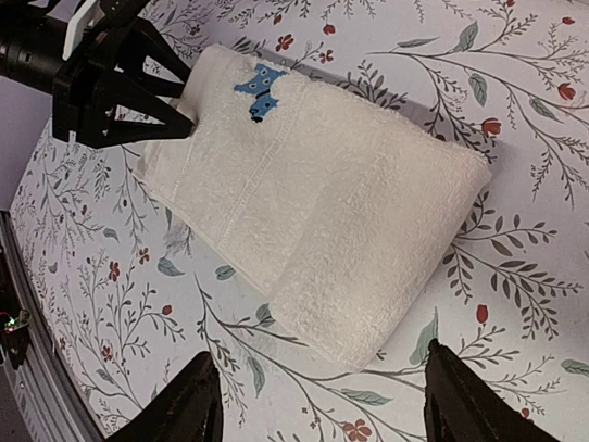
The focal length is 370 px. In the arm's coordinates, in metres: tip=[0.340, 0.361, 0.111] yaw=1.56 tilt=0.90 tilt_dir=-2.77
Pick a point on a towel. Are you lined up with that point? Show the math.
Towel: pixel (327, 203)
Where the gripper would land if lowered vertically: (405, 340)
Error right in the image: about -0.034 m
Error up in the image: about 0.076 m
Image right, in the arm's axes = (cos(yaw), sin(yaw)) = (cos(1.56), sin(1.56)) = (0.011, 1.000)
Image up, in the arm's axes = (-sin(yaw), cos(yaw)) = (-1.000, 0.011)
Move = error right * image right + error up * image up = -0.034 * (0.011, 1.000) + 0.076 * (-1.000, 0.011) = (-0.076, -0.033) m
Target = tip + move = (0.340, 0.361) + (-0.076, -0.033) = (0.264, 0.328) m
Length of the move = sqrt((-0.076)^2 + (-0.033)^2) = 0.083 m
Lined up (within 0.02 m)? 0.083 >= 0.02, so no
